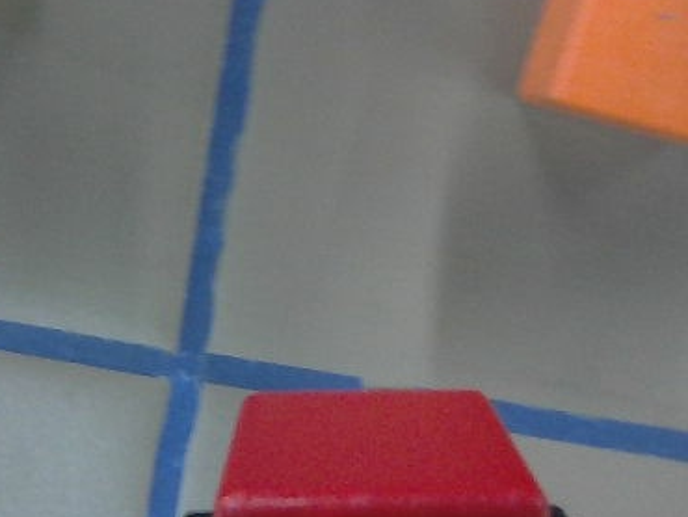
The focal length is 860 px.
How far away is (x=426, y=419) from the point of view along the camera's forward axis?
15.4cm

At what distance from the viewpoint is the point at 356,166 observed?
258 millimetres

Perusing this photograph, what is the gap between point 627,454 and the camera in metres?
0.274

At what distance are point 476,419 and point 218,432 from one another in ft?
0.453

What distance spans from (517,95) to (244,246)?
92 millimetres

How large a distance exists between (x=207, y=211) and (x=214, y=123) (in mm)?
26

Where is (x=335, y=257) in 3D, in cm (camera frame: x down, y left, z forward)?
(0.0, 0.3, 26.4)

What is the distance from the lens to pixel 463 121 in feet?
0.839

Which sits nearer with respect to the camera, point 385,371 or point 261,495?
point 261,495

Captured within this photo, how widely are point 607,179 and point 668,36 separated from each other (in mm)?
62

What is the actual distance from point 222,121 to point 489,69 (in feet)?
0.263

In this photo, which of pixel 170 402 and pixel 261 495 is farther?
pixel 170 402

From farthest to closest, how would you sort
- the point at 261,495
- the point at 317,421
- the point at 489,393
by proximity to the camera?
the point at 489,393 > the point at 317,421 > the point at 261,495

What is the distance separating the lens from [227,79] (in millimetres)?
254

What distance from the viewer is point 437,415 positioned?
0.155 m

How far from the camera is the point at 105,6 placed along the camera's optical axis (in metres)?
0.250

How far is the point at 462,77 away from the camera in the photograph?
253 mm

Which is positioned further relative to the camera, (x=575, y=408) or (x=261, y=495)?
(x=575, y=408)

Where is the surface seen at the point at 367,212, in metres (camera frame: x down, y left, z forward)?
(-0.014, -0.007, 0.261)

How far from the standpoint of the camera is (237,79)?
0.254 meters

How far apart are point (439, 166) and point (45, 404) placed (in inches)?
5.70

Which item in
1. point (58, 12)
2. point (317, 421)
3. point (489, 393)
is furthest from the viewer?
point (489, 393)

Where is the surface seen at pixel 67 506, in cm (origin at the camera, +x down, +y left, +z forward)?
(8.1, 9.0, 27.9)
